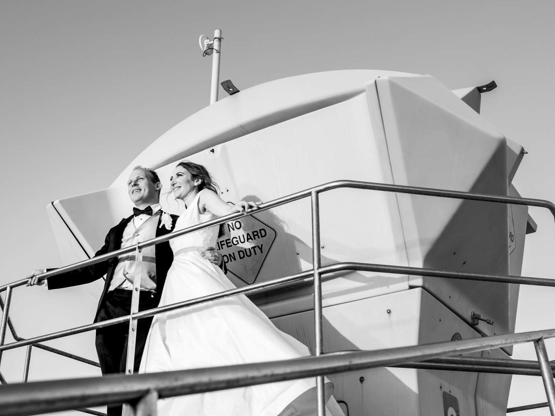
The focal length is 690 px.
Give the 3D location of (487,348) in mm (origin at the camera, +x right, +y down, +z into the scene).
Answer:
(632, 423, 2082)

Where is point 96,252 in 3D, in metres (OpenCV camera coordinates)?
(-1.41, 0.35, 5.36)

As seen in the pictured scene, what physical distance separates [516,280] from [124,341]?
247 cm

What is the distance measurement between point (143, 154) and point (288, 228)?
4.66 ft

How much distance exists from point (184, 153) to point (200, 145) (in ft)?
0.50

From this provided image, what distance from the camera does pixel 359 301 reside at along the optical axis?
4271mm

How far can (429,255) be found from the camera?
4.16 metres

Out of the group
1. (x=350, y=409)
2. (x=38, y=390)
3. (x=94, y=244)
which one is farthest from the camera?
(x=94, y=244)

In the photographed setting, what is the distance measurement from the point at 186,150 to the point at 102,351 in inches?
61.8

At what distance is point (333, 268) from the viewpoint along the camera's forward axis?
3.14m

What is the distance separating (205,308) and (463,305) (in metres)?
1.76

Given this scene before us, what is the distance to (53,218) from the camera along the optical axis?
5527mm

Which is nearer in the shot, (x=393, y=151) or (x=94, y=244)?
(x=393, y=151)

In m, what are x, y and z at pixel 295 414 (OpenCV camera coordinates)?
(0.09, 1.00, 3.30)

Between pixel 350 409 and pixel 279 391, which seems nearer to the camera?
pixel 279 391

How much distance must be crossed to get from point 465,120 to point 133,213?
7.68ft

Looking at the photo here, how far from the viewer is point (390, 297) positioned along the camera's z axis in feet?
13.7

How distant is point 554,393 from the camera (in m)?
2.30

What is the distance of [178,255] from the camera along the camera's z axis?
4390mm

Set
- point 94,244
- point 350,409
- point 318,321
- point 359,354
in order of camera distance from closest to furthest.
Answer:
1. point 359,354
2. point 318,321
3. point 350,409
4. point 94,244

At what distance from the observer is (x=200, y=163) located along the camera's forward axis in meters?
4.93

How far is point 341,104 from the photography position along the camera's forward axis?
14.3 ft

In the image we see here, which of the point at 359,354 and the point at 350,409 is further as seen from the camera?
the point at 350,409
